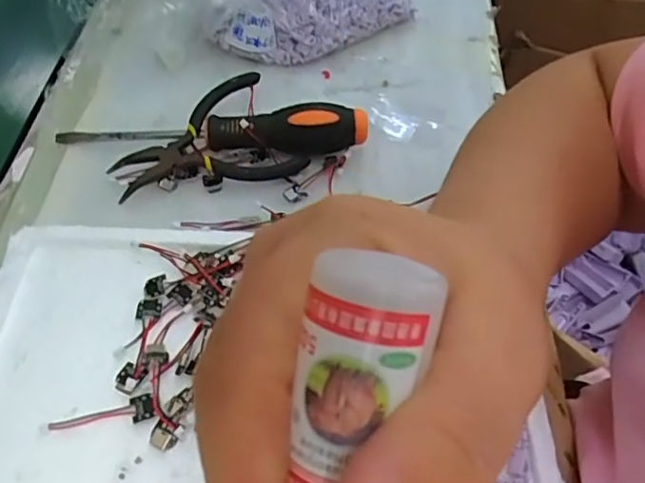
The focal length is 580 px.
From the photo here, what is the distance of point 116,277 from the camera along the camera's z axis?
0.31m

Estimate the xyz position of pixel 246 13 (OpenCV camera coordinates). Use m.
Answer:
(-0.055, -0.167, 0.426)

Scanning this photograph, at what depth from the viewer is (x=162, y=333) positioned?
291 mm

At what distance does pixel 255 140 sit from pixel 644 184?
0.729ft

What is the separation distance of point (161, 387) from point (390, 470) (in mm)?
203

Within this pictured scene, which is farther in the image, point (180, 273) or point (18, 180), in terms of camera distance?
point (18, 180)

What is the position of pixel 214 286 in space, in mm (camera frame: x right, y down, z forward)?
(-55, 23, 299)

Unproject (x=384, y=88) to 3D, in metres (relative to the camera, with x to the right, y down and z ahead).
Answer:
(0.047, -0.114, 0.436)

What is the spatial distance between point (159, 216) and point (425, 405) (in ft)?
0.96

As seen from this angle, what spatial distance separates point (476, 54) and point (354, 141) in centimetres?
16.3

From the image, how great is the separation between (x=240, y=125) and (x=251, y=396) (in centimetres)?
29.1

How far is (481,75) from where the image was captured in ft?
1.51

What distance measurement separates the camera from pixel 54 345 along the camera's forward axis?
0.930 feet

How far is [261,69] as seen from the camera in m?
0.44

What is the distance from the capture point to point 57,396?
0.27 meters

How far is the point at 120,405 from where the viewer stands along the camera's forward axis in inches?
10.53

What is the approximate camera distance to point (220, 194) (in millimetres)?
366

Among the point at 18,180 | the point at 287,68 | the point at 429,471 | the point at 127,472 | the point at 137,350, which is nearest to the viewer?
the point at 429,471

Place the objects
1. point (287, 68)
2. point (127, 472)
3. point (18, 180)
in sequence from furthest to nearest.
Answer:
point (287, 68) > point (18, 180) > point (127, 472)

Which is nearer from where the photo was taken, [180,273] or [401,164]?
[180,273]

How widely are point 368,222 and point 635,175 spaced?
198 millimetres

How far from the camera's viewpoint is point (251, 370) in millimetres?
102
